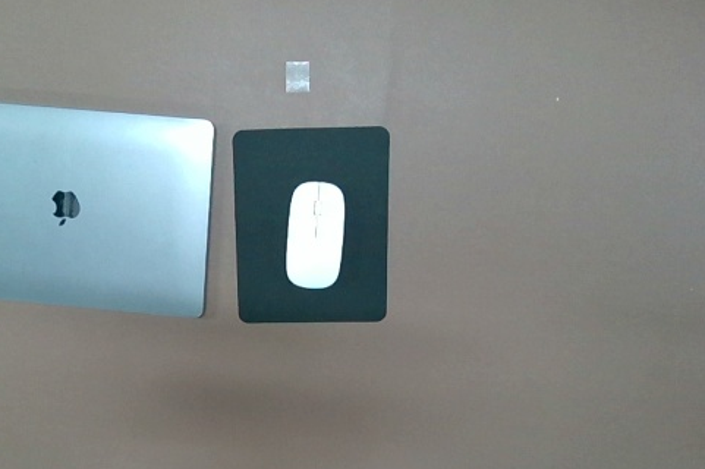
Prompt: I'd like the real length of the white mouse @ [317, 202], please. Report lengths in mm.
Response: 113 mm.

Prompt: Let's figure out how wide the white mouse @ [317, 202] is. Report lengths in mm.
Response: 61 mm.

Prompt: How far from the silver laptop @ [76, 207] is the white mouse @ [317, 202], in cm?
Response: 25.7 cm.

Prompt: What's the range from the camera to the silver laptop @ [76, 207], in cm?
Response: 60.7 cm.

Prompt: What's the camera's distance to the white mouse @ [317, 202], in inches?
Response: 23.8 in.

